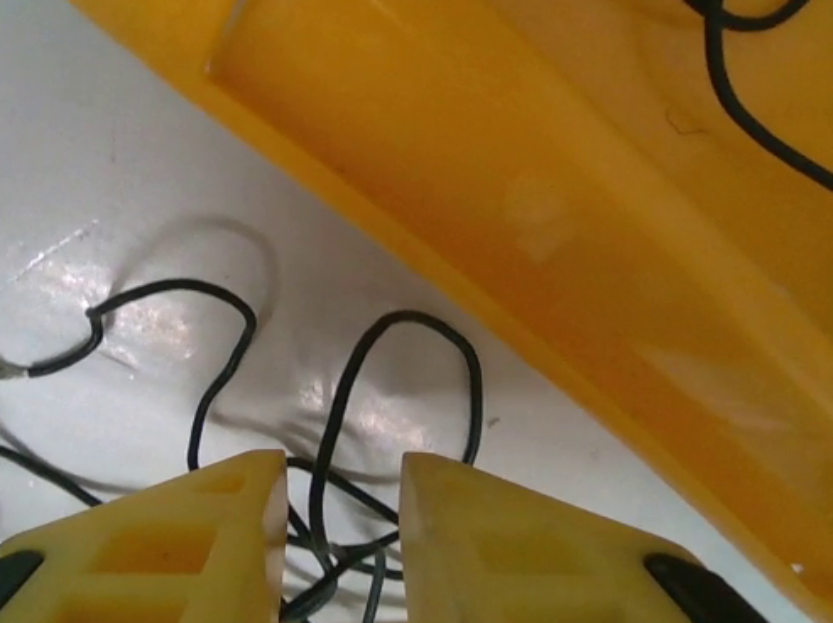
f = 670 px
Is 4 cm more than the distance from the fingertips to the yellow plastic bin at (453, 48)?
no
